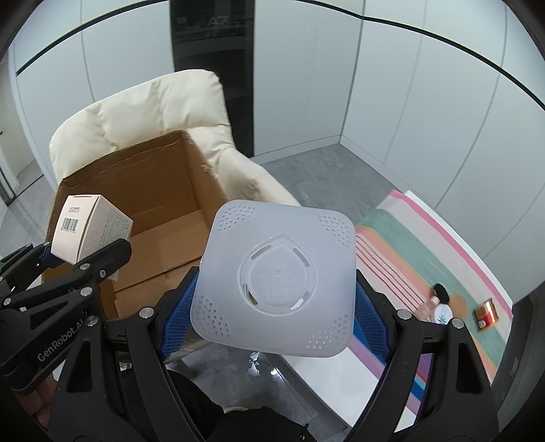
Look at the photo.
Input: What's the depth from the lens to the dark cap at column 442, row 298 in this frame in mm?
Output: Roughly 298 millimeters.
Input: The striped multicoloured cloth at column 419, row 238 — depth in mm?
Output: I'd estimate 413 millimeters.
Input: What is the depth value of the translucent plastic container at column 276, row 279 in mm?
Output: Roughly 96 millimeters from the viewpoint.
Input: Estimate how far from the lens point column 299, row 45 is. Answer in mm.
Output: Roughly 837 millimeters from the viewpoint.
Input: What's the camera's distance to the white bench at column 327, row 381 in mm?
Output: Depth: 235 millimeters.
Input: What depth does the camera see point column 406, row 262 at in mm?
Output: Point column 406, row 262 sits about 372 millimeters away.
